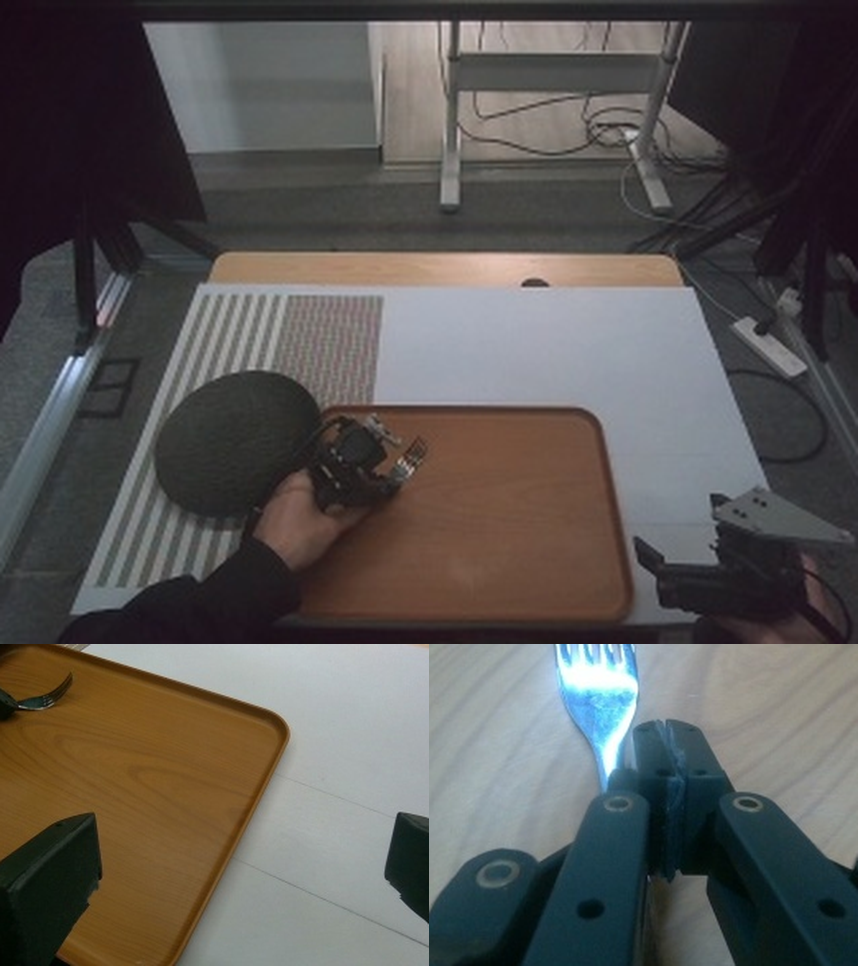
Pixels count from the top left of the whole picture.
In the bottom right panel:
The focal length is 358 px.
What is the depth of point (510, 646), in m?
0.11
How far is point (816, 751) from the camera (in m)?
0.12
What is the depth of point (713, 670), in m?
0.12
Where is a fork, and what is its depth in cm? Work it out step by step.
Pixel: (597, 687)
Edge pixels: (559, 688), (636, 682)
Size in pixels = √((636 - 559)² + (688 - 682)²) = 77 px
Real size ≈ 2.4 cm
Depth = focal length × real size / size in pixels = 358 × 2.4 / 77 = 11.2 cm
